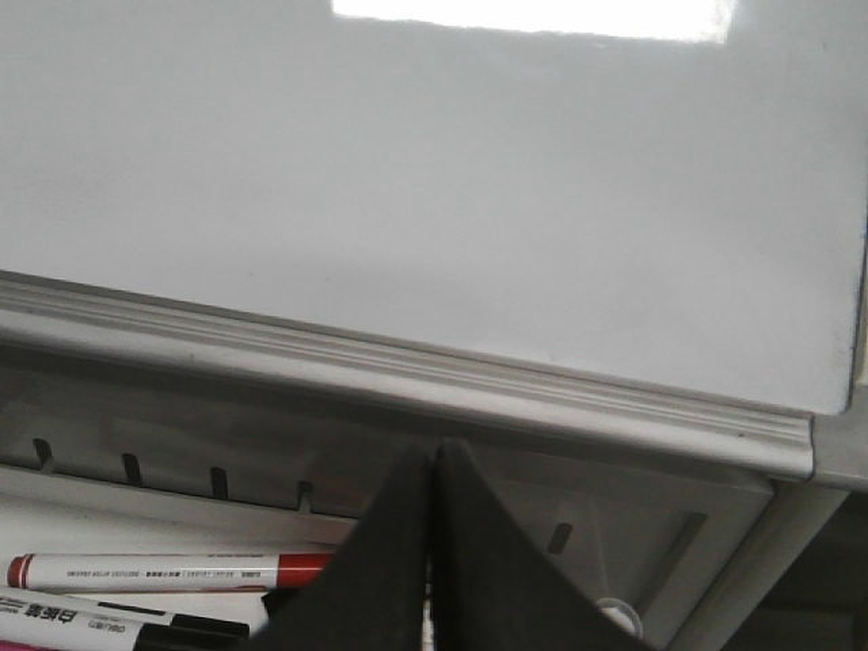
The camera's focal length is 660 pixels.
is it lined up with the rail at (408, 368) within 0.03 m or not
yes
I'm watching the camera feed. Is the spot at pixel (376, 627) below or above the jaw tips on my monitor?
In the picture, the spot at pixel (376, 627) is below the jaw tips.
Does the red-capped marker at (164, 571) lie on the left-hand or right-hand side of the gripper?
Should be left.
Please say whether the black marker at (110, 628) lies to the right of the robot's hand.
no
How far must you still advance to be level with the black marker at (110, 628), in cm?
The black marker at (110, 628) is 11.0 cm ahead.
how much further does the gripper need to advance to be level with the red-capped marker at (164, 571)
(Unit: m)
The red-capped marker at (164, 571) is 0.132 m ahead.
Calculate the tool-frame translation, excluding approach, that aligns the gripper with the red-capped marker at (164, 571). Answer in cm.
You'd move 11.6 cm to the left and 13.3 cm down.
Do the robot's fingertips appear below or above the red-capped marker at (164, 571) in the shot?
The robot's fingertips appear above the red-capped marker at (164, 571) in the shot.
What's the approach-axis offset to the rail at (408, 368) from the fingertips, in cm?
About 8.2 cm.
